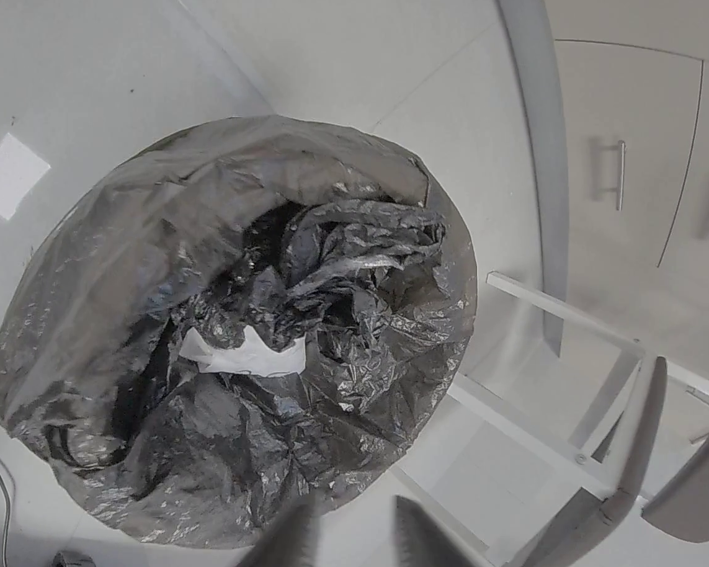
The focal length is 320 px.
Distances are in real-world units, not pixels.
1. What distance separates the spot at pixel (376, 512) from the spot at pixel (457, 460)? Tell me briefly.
~48.2 centimetres
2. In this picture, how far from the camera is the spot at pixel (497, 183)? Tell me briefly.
Approximately 62.7 centimetres.
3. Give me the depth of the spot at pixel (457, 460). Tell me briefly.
Around 120.7 centimetres.
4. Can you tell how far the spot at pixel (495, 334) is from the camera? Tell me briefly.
Somewhere near 91.6 centimetres.
